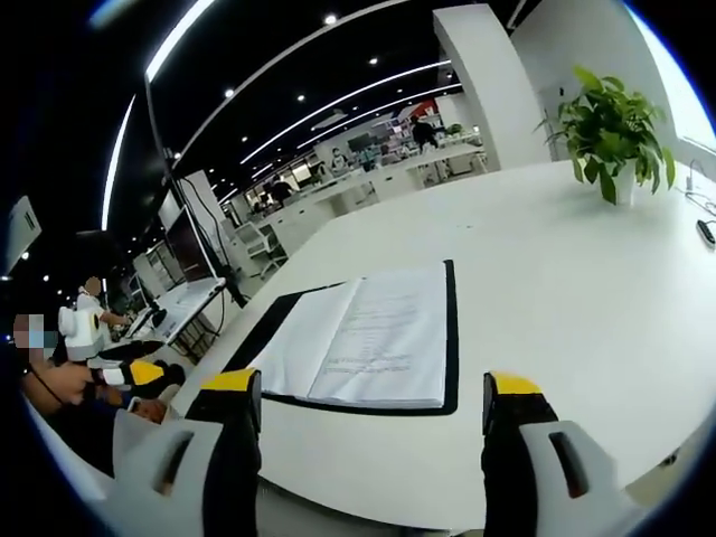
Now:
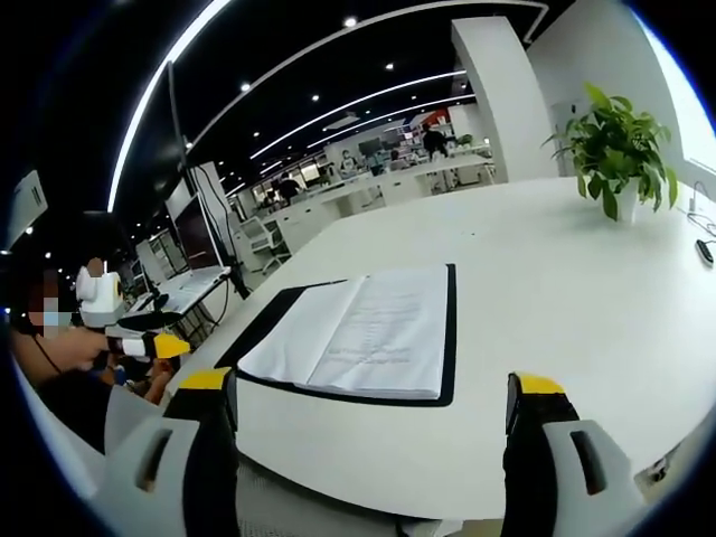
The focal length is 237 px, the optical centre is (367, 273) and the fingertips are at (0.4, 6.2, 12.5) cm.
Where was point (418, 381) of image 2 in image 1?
[421, 389]
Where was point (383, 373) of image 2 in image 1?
[383, 382]
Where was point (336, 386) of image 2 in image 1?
[336, 398]
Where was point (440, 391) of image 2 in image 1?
[443, 398]
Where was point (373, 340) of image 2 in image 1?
[372, 347]
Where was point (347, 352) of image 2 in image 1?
[346, 362]
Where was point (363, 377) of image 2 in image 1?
[363, 387]
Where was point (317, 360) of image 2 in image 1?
[316, 371]
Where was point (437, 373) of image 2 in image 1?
[440, 379]
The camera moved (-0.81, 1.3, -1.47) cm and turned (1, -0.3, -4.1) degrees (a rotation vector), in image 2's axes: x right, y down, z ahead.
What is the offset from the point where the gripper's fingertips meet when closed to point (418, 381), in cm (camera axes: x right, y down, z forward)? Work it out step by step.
In image 1: (421, 389)
Lens distortion: too large to triangulate
Depth by eye ~ 24.8 cm
Right of the camera ~ 5.8 cm
Down from the camera ~ 12.4 cm
Offset = (right, down, depth) - fingertips = (5.8, 12.4, 24.8) - (0.4, 6.2, 12.5) = (5.4, 6.2, 12.3) cm
Is that point where the fingertips would close? no
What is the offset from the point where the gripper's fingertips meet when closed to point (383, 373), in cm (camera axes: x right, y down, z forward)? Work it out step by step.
In image 1: (383, 382)
Lens distortion: too large to triangulate
Depth by eye ~ 27.9 cm
Right of the camera ~ 1.9 cm
Down from the camera ~ 12.5 cm
Offset = (right, down, depth) - fingertips = (1.9, 12.5, 27.9) - (0.4, 6.2, 12.5) = (1.5, 6.3, 15.4) cm
Is that point where the fingertips would close? no
